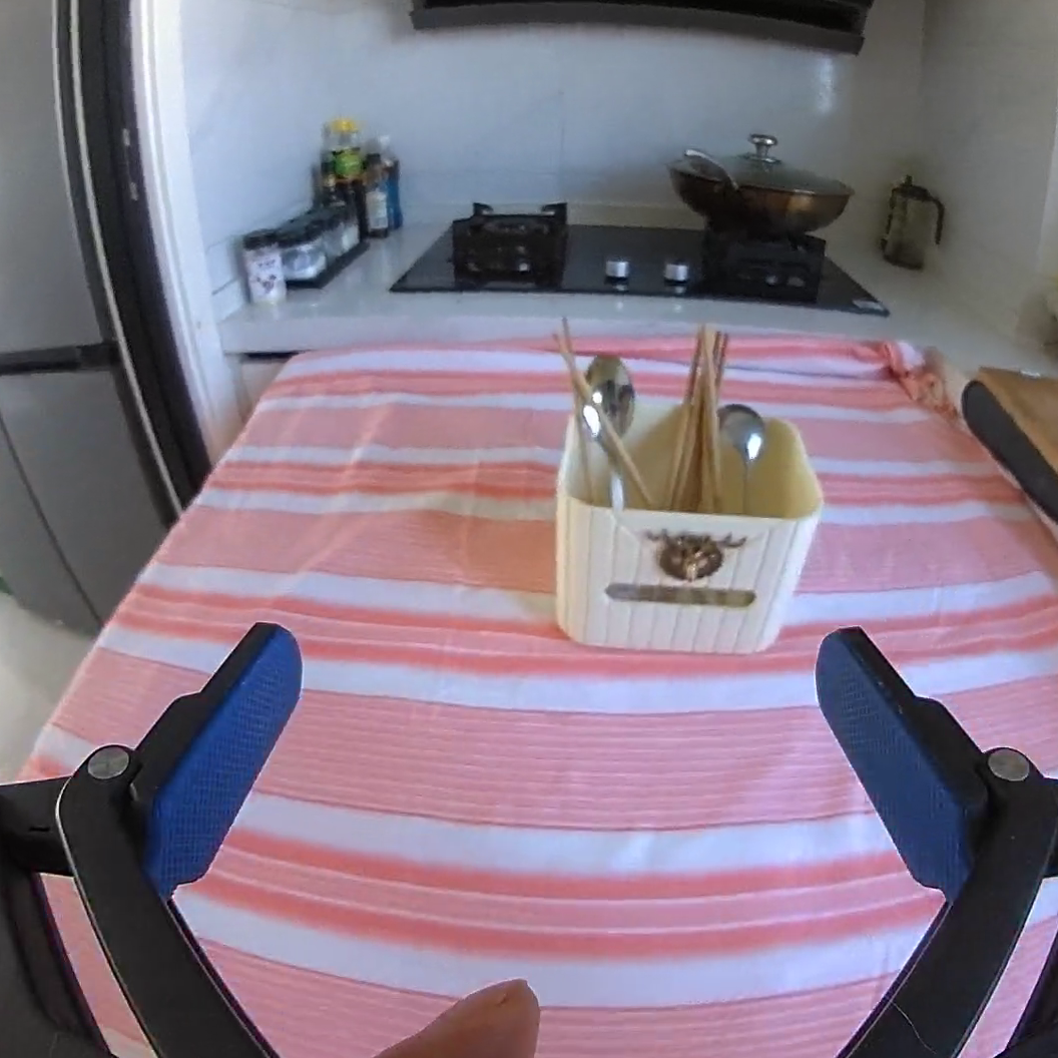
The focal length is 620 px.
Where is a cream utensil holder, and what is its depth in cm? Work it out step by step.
Location: (640, 580)
Opposite edges: (556, 536), (813, 536)
Apparent span = 813 - 556 = 257 px
True span ~ 15.3 cm
Distance = focal length * true span / apparent span = 620 * 15.3 / 257 = 36.9 cm
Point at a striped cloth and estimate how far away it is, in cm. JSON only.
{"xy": [479, 798], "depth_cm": 31.3}
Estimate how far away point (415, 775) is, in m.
0.32
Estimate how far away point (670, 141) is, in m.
1.14
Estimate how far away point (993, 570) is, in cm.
44.1
